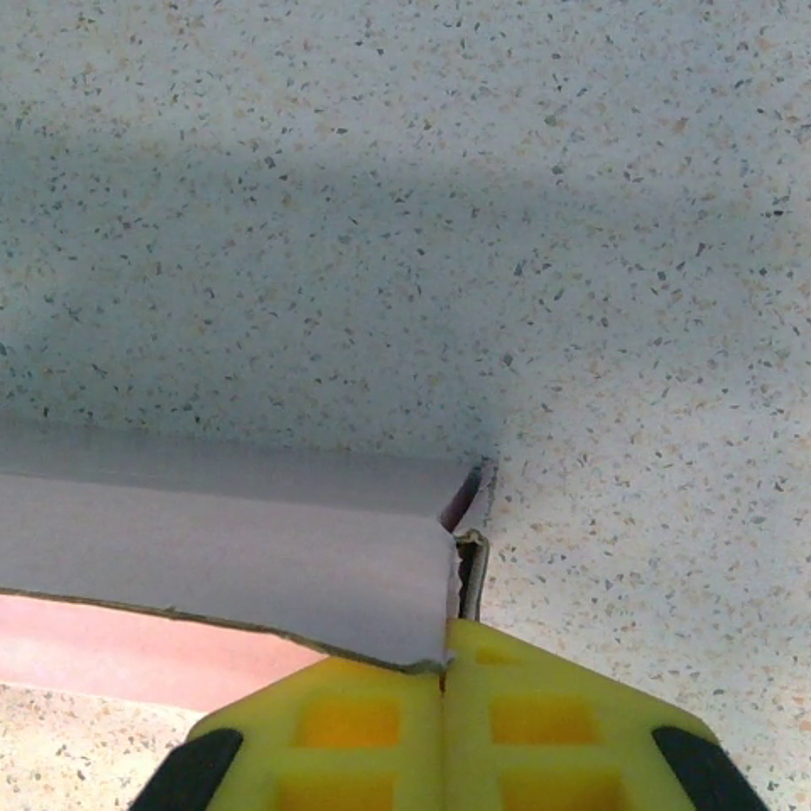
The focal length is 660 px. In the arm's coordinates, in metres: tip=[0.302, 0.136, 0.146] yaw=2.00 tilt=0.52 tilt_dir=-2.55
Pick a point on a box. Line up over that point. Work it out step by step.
Box: at (122, 565)
Going straight down, the gripper lands at: (479, 533)
Gap right in the image ≈ -0.047 m
Gap up in the image ≈ 0.014 m (measured parallel to the ground, though from here the point appears below the landing spot)
Image right, in the arm's axes = (cos(yaw), sin(yaw)) = (cos(2.00), sin(2.00)) = (-0.416, 0.909)
Image up, in the arm's axes = (-sin(yaw), cos(yaw)) = (-0.909, -0.416)
Move = gap right × image right + gap up × image up = -0.047 × (-0.416, 0.909) + 0.014 × (-0.909, -0.416) = (0.007, -0.049) m
Goal = tip + move = (0.302, 0.136) + (0.007, -0.049) = (0.309, 0.087) m
Distance to move = √(0.007² + (-0.049)²) = 0.049 m
Lined up to begin with (within 0.02 m)? 0.049 ≥ 0.02, so no
